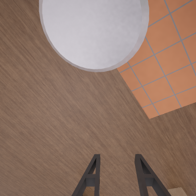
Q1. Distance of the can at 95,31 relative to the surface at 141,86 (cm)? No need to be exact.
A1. 17 centimetres

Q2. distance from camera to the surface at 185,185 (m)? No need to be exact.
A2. 1.84 metres

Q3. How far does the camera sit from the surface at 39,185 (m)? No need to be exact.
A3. 2.47 metres

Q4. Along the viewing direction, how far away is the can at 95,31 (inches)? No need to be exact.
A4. 4 inches

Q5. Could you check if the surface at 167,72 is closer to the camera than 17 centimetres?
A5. no

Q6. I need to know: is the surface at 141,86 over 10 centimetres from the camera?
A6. yes

